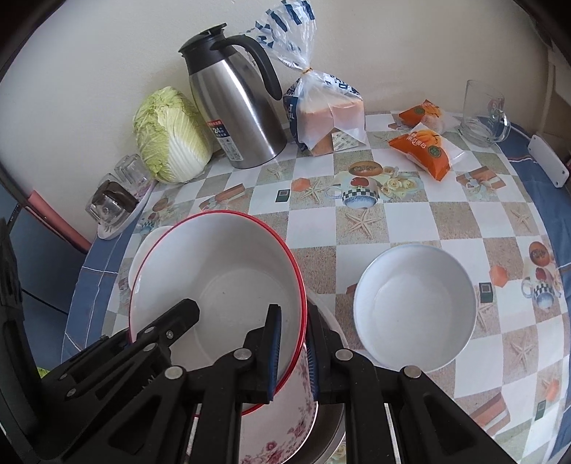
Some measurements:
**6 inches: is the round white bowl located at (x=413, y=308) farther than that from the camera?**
yes

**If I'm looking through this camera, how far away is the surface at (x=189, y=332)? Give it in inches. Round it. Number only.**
6

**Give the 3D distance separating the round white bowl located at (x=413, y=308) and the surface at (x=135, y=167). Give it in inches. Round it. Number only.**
27

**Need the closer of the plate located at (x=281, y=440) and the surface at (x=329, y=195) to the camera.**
plate located at (x=281, y=440)

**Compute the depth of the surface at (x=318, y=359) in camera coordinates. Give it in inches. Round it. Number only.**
3

